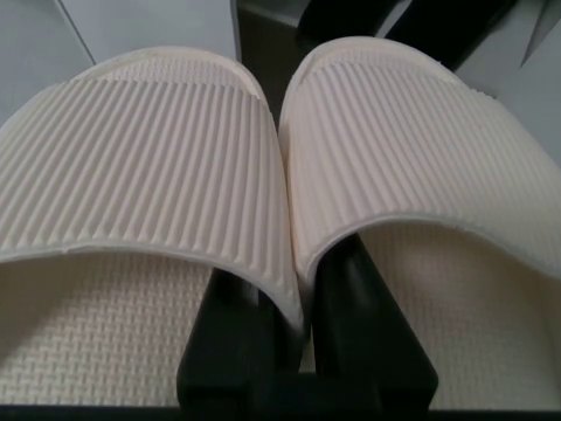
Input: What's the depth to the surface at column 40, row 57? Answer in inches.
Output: roughly 38.4 inches
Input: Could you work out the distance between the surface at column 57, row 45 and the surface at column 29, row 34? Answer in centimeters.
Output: roughly 9.9 centimeters
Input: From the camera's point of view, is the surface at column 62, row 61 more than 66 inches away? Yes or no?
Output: no
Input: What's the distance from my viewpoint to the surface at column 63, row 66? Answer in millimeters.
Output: roughly 967 millimeters
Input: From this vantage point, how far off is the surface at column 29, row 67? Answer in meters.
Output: roughly 0.968 meters
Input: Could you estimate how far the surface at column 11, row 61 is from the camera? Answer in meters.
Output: roughly 0.979 meters
